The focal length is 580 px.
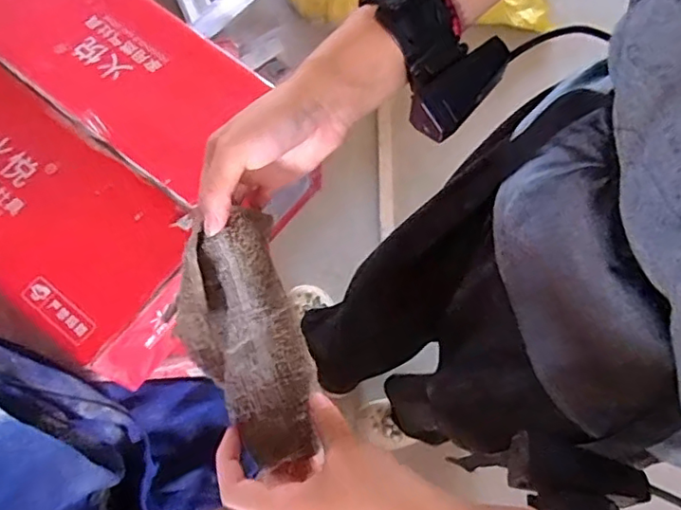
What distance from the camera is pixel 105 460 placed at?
489 millimetres

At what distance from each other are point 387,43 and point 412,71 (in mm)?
26

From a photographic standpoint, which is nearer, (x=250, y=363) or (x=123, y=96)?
(x=250, y=363)

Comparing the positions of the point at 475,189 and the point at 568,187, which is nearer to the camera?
the point at 568,187

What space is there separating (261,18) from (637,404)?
4.844 ft

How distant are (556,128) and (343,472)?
0.26 m

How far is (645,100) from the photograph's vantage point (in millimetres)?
270

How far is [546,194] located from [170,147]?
37.5 centimetres

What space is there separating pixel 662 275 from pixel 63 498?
40.3 cm

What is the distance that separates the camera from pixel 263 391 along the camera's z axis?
1.178 feet

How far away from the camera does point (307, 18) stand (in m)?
1.49

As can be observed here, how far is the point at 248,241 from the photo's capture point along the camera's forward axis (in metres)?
0.36

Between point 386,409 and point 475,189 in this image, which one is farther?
point 386,409

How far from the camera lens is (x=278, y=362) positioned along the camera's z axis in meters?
0.36

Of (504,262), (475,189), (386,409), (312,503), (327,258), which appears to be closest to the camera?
(312,503)

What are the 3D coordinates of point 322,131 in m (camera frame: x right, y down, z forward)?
(-0.011, -0.075, 0.354)

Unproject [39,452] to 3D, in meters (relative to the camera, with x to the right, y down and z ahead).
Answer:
(-0.211, 0.139, 0.408)

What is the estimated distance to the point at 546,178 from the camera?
383 millimetres

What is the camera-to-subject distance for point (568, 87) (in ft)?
1.39

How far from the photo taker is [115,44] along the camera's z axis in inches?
22.91

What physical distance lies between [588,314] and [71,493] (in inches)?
14.64

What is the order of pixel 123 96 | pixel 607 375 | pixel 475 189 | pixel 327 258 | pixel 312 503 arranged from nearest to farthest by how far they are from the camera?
pixel 312 503, pixel 607 375, pixel 475 189, pixel 123 96, pixel 327 258

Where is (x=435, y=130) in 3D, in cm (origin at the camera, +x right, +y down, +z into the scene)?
(6.0, -7.9, 36.7)
